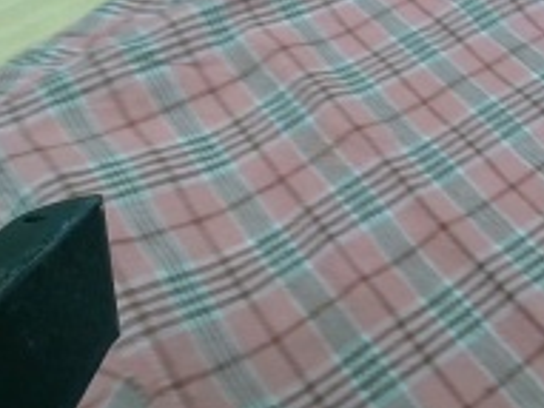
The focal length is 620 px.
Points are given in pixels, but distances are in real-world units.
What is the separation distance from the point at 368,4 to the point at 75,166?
135 mm

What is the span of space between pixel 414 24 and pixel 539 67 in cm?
5.2

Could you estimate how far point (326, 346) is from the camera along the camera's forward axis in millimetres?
174

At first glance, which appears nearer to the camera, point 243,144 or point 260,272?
point 260,272

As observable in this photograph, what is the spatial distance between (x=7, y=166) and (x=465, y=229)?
0.468 ft

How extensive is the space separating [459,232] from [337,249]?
0.039m

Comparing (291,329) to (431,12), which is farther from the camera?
(431,12)

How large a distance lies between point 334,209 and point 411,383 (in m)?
0.059

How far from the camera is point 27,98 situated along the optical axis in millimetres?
214

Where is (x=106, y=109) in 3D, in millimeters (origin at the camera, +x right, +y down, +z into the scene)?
(-56, -32, 218)

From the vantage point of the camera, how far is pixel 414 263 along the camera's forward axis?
18.5 cm

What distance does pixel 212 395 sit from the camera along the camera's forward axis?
0.170 metres

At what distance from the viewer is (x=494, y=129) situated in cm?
21.4

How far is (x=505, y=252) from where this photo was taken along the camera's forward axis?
0.607 feet

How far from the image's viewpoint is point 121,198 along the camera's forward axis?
0.198 metres

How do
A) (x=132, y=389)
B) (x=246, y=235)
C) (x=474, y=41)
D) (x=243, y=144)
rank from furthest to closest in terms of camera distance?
(x=474, y=41)
(x=243, y=144)
(x=246, y=235)
(x=132, y=389)

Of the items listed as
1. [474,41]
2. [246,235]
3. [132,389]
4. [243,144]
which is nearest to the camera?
[132,389]

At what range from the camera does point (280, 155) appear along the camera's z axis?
8.32 inches

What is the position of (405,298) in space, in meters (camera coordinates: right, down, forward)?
(0.040, 0.028, 0.179)

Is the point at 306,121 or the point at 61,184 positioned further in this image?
the point at 306,121

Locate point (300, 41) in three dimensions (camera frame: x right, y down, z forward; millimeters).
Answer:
(11, -62, 240)

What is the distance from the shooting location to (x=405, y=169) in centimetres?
20.3

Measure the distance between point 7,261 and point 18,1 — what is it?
23.3cm
